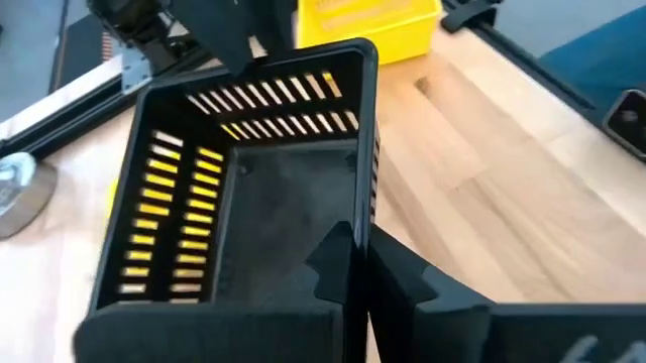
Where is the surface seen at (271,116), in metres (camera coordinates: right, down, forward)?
(-0.026, -0.033, 0.156)

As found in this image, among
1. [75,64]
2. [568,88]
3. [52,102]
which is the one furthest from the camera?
[75,64]

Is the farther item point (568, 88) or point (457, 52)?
point (457, 52)

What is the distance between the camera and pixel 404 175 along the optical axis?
0.310 meters

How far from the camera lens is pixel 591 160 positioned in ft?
0.867

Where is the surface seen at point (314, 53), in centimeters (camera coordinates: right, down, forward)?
(-0.4, -4.9, 12.1)

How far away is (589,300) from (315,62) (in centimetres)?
24.3

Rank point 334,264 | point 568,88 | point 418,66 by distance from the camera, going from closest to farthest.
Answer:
point 334,264 < point 568,88 < point 418,66

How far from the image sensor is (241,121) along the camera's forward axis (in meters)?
0.163

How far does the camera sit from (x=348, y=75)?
0.417 feet

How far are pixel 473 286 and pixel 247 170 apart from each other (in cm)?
18.9

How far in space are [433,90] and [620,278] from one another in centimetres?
22.6

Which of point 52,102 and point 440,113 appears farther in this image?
point 52,102

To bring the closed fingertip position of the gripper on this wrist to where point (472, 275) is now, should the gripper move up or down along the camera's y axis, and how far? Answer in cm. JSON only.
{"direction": "down", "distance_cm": 5.1}

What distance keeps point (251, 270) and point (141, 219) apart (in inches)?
2.17

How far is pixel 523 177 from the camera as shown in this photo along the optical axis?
27.5 centimetres

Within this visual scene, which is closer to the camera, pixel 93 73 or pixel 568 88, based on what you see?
pixel 568 88

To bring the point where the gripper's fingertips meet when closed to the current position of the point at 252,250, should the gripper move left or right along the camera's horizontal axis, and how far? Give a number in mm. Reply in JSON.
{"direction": "left", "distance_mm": 47}

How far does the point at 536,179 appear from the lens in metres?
0.271

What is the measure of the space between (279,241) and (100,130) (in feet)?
1.634

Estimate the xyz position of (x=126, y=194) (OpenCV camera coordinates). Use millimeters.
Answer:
(-84, 4, 137)

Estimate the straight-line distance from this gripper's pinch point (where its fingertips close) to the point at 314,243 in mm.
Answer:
48

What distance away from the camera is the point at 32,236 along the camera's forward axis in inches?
17.25

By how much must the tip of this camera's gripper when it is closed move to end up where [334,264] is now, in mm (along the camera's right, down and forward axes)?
(-8, -1, -35)

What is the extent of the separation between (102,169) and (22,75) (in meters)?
3.569

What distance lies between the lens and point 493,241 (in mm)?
258

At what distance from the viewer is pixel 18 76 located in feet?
9.600
